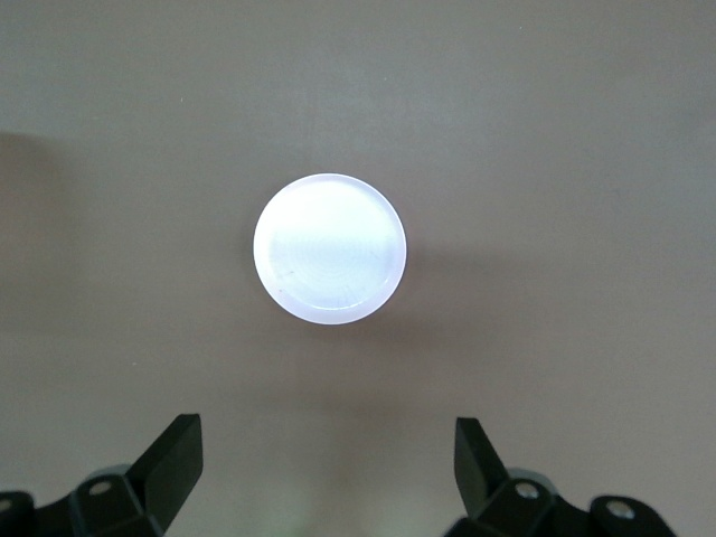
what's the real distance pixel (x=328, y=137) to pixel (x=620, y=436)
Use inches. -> approx. 21.7 in
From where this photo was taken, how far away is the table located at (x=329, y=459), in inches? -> approx. 23.7 in
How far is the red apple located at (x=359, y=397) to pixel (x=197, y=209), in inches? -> not in view
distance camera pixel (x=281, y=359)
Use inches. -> approx. 22.6 in
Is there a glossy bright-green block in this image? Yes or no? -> no
